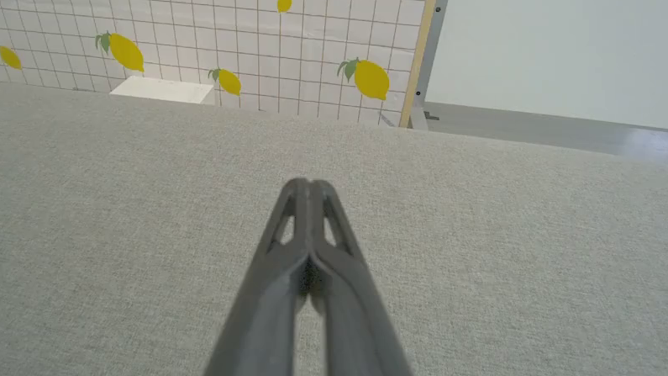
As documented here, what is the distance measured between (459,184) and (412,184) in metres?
0.043

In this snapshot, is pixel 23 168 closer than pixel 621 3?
Yes

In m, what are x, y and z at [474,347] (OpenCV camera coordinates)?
(0.078, 0.089, 0.250)

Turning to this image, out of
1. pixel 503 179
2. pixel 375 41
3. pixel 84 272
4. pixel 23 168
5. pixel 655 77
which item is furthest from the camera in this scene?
pixel 655 77

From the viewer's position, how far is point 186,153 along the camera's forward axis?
1.206ft

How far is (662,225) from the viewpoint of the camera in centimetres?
37.2

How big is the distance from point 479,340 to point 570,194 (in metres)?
0.203

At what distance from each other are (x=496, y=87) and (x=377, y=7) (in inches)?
17.91

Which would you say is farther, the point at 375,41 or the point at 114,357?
the point at 375,41

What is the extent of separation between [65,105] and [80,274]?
0.268m

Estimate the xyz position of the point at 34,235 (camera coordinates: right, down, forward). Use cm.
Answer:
(-20.6, 3.4, 26.9)

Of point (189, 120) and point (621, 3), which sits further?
point (621, 3)

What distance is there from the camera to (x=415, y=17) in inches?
33.49

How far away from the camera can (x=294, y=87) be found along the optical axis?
973 mm

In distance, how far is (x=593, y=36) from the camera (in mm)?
1027

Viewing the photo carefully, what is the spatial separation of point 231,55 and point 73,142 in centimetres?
63.3

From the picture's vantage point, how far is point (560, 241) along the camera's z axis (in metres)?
0.333

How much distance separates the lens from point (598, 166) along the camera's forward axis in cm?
44.9

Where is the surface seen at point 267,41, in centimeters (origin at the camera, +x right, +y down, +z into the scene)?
(-15.0, -33.2, 90.9)

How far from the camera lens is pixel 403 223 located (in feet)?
1.063

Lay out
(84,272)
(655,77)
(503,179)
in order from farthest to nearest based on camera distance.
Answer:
(655,77), (503,179), (84,272)

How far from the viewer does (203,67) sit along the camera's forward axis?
37.80 inches

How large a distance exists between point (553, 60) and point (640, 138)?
1.184 ft
